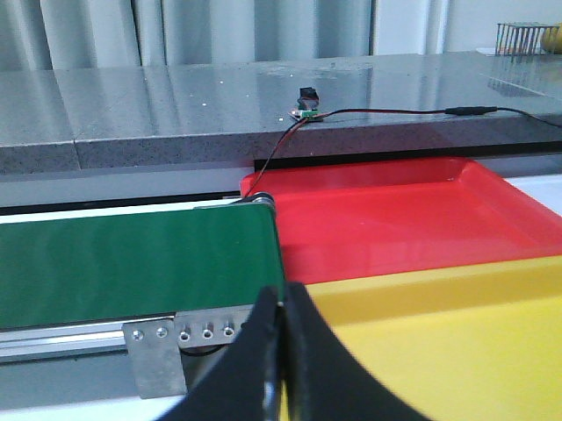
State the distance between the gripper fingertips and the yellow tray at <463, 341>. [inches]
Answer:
About 11.1 in.
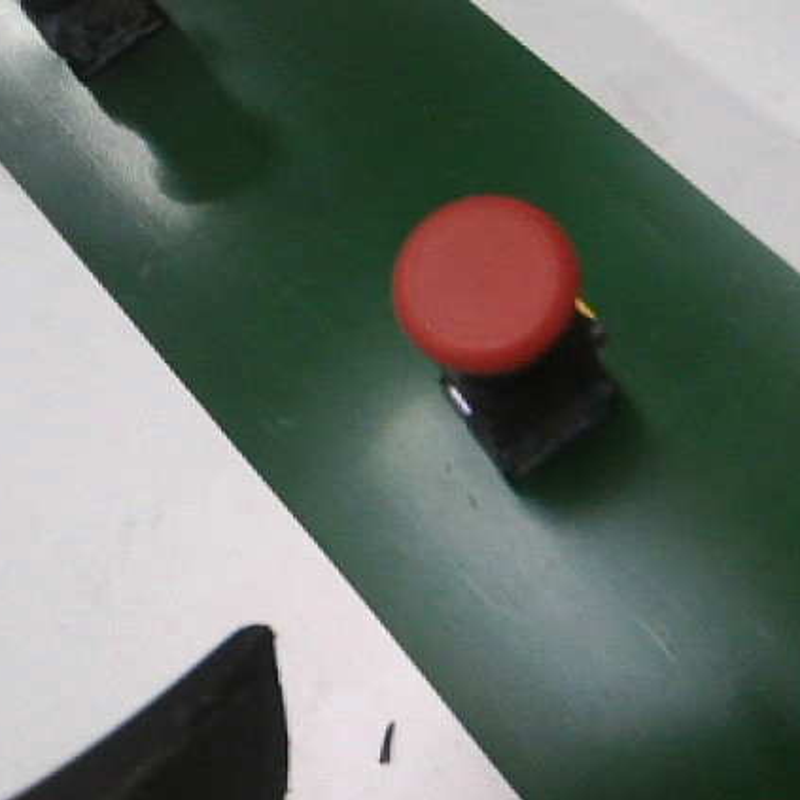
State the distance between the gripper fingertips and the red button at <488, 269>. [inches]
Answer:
About 3.4 in.
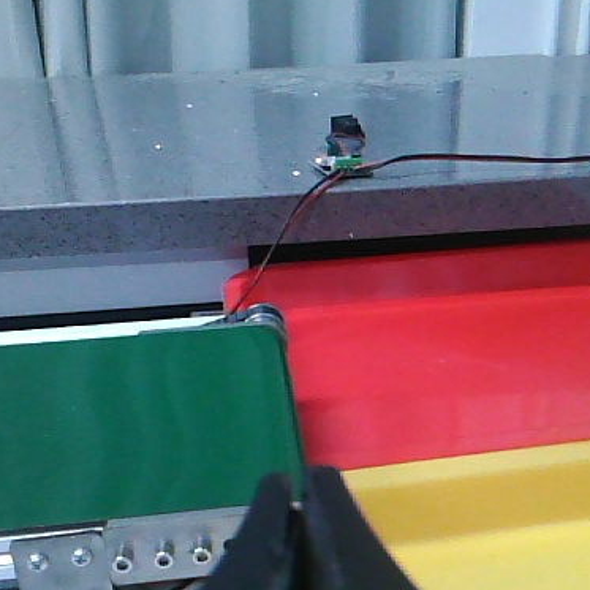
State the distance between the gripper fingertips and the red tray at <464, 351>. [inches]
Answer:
About 16.9 in.
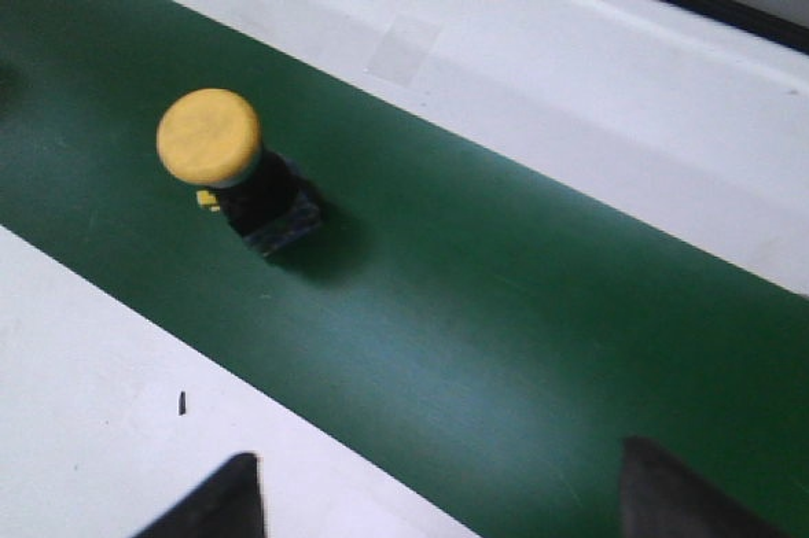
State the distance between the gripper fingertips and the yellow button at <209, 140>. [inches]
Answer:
About 6.7 in.
